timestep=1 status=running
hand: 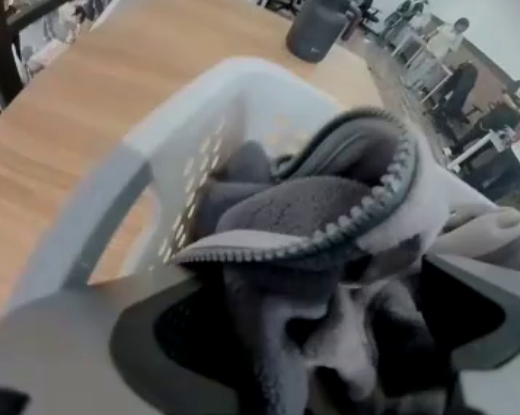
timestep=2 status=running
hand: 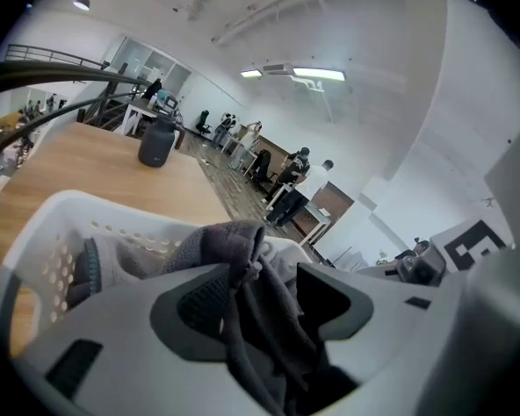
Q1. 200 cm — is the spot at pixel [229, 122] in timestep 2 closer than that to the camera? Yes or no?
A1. no

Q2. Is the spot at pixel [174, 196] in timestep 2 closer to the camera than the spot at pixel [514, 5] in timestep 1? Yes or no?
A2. yes

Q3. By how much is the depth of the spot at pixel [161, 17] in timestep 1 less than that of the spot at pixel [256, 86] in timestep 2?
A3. 354 cm

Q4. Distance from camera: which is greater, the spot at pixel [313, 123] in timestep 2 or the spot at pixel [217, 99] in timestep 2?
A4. the spot at pixel [217, 99] in timestep 2

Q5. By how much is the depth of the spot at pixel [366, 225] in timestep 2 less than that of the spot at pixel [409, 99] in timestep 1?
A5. 36 cm

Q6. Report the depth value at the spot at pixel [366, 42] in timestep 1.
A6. 310 cm

